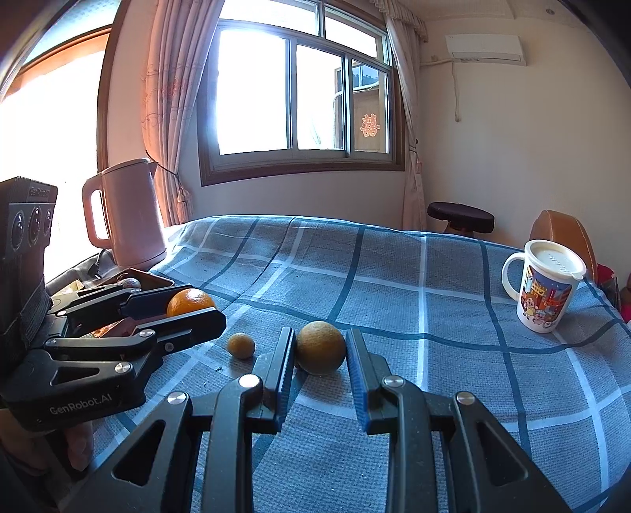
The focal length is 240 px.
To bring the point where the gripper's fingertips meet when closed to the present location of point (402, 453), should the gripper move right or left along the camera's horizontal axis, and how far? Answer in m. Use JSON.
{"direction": "right", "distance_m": 0.021}

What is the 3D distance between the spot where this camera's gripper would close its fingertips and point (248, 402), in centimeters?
6.5

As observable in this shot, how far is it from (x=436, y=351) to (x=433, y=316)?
62 millimetres

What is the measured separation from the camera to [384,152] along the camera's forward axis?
80.11 inches

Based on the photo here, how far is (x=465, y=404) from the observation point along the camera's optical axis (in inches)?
2.36

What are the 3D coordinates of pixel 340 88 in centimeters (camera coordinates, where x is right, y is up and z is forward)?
(17.6, 143.4, 149.5)

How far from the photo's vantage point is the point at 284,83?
1220 millimetres

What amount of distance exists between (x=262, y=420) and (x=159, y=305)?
4.84 inches

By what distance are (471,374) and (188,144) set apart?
1.31m

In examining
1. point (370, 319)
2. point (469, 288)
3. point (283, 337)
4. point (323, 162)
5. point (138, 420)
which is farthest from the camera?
point (323, 162)

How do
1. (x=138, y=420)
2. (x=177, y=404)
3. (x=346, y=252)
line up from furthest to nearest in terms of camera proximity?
(x=346, y=252), (x=138, y=420), (x=177, y=404)

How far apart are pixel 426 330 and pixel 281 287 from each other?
7.58 inches

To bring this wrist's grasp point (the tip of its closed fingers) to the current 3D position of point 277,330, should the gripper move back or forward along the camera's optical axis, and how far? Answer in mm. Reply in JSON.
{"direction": "forward", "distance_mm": 126}

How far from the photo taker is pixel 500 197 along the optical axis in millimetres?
1689

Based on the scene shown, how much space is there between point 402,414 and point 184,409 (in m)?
0.07

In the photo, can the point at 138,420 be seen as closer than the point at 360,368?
No

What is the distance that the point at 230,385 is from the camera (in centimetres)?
7.4

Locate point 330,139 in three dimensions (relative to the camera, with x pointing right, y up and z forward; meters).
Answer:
(0.090, 0.995, 1.637)

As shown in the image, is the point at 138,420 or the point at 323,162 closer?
the point at 138,420

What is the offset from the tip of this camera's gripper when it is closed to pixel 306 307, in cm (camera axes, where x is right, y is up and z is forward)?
(-1.5, -0.7, 16.3)

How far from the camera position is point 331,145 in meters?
1.66

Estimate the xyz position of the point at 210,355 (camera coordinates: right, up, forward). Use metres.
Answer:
(-0.108, -0.084, 0.215)

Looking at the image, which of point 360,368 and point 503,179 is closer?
point 360,368

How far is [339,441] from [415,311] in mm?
189

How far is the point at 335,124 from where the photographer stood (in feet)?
5.29

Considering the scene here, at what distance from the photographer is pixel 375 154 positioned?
1.92m

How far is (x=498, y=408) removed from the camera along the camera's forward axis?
14.0 cm
